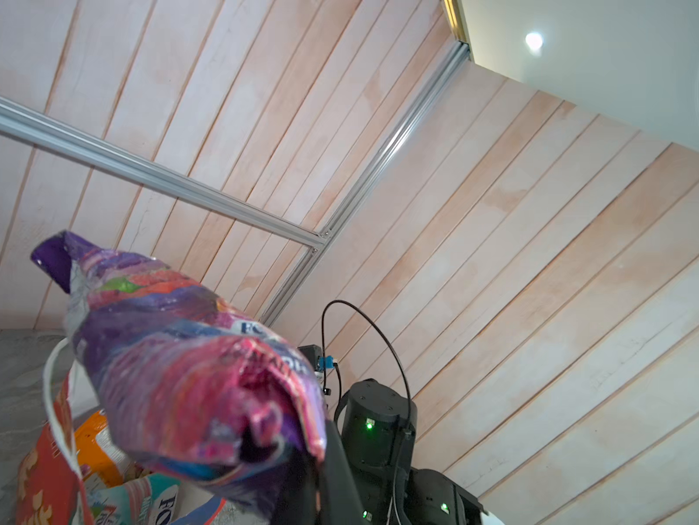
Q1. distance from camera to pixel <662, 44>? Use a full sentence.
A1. Along the camera's viewing axis, pixel <662, 44> is 45.5 cm out.

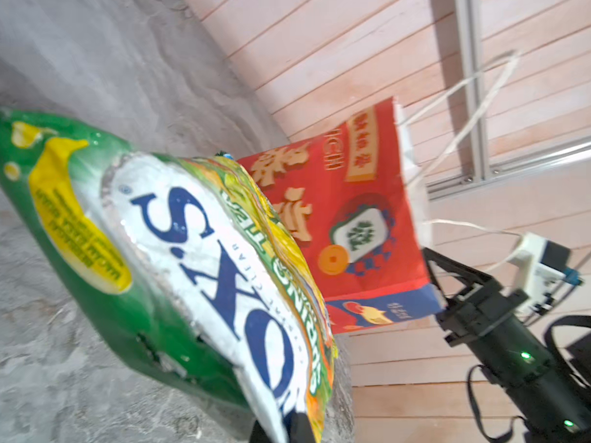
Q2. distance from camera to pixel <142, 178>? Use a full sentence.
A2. Along the camera's viewing axis, pixel <142, 178> is 8.0 cm out.

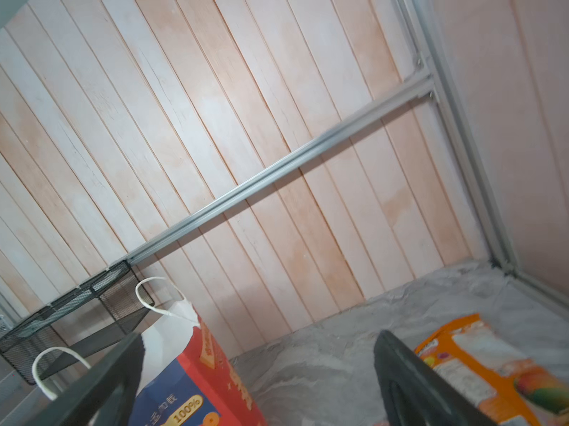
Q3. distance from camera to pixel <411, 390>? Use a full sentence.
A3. Along the camera's viewing axis, pixel <411, 390> is 7.5 cm out.

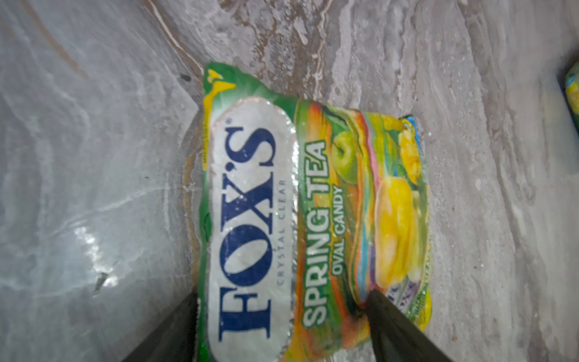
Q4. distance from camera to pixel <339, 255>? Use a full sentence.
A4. Along the camera's viewing axis, pixel <339, 255> is 8.7 cm out.

